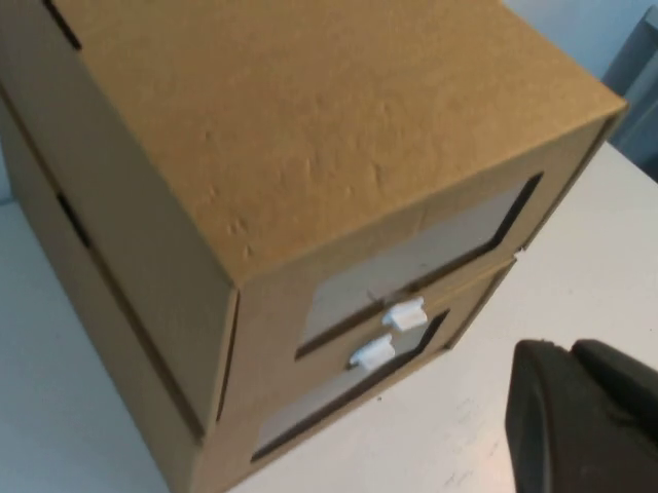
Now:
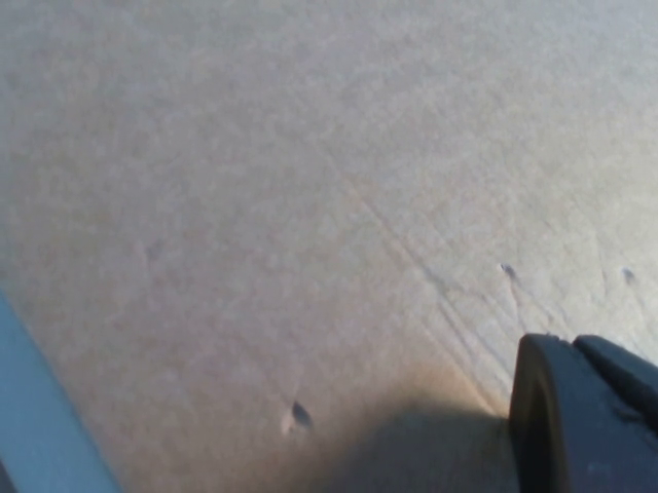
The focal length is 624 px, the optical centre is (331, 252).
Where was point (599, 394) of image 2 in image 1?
on the gripper
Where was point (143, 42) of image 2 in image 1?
out of view
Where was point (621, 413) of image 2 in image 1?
on the gripper
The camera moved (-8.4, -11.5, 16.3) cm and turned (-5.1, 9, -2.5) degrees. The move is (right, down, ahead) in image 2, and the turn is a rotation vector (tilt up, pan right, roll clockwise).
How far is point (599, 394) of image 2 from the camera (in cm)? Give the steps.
In image 1: it moves with the camera, so can't triangulate
Estimated depth ~ 8.0 cm
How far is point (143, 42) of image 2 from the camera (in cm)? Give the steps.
In image 1: out of view, so can't triangulate
Estimated depth ~ 11.3 cm
